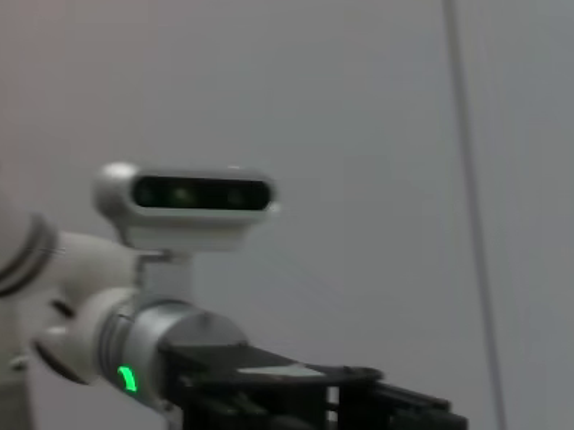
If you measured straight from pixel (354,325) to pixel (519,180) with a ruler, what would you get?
22.4 cm
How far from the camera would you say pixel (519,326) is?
90.7 cm
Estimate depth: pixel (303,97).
90.5 cm
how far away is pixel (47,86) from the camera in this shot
91.1 cm
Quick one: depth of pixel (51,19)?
90.6 cm
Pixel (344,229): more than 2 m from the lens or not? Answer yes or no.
no
